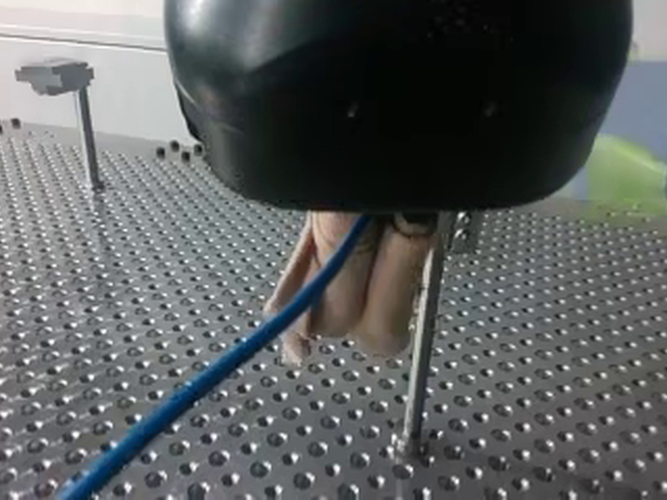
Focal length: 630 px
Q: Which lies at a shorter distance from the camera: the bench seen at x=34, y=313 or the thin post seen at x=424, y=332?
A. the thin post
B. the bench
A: A
